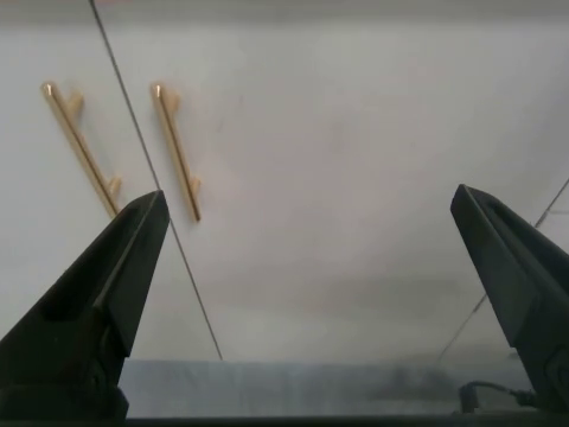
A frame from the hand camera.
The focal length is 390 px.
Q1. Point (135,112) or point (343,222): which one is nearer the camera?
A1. point (135,112)

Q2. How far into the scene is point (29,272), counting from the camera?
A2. 0.496 m

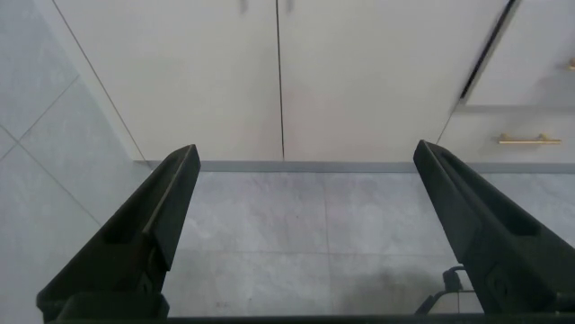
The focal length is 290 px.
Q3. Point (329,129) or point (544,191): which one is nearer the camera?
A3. point (329,129)

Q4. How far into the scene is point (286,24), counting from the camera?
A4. 0.558 m

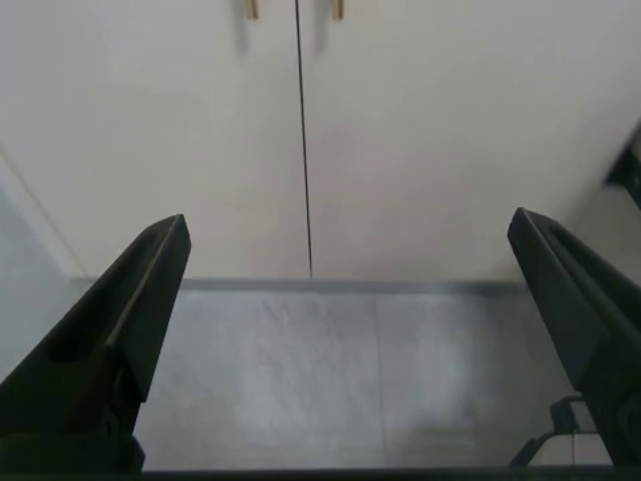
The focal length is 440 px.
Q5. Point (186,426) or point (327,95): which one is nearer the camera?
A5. point (327,95)

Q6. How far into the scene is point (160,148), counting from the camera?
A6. 0.571 m

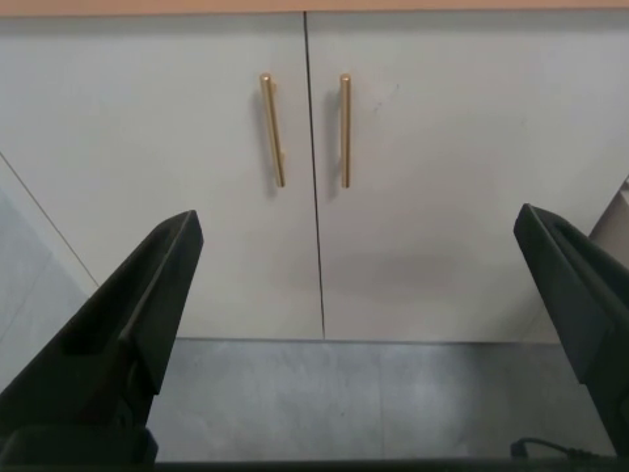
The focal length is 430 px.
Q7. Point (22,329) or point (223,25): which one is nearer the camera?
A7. point (223,25)

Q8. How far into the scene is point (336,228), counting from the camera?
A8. 0.640 m

